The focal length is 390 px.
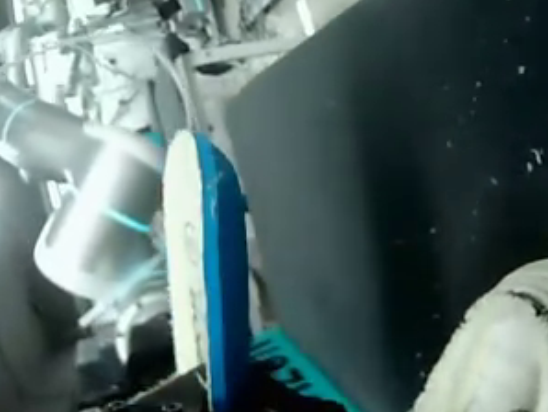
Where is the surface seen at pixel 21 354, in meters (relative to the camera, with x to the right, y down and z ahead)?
(-2.875, 1.692, 3.547)

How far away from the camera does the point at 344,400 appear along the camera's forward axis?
1.435 ft

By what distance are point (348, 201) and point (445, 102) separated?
0.152 m

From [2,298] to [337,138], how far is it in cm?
450.3

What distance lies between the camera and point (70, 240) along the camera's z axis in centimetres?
33.9

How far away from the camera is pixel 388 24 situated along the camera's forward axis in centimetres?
21.1

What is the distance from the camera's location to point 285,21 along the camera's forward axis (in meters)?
1.904

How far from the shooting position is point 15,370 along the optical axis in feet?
10.893

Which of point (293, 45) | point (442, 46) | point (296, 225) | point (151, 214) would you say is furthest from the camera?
point (293, 45)

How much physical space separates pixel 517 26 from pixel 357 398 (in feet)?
1.323

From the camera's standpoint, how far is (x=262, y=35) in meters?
2.243

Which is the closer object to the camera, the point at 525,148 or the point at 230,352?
the point at 230,352

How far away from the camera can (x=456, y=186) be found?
20.0cm

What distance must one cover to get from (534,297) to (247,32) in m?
2.601

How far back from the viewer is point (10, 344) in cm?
336.8

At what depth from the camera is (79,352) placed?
63.21 inches

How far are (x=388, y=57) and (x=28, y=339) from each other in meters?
5.017

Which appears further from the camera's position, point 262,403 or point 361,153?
point 361,153

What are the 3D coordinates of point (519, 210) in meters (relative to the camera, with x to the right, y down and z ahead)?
(0.118, 0.000, 0.159)

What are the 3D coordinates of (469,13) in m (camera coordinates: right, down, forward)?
(0.095, -0.091, 0.152)

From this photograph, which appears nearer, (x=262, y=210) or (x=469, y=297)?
(x=469, y=297)

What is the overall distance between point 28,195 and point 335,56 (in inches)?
212.97

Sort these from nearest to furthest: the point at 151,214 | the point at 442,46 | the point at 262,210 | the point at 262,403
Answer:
the point at 262,403
the point at 442,46
the point at 151,214
the point at 262,210
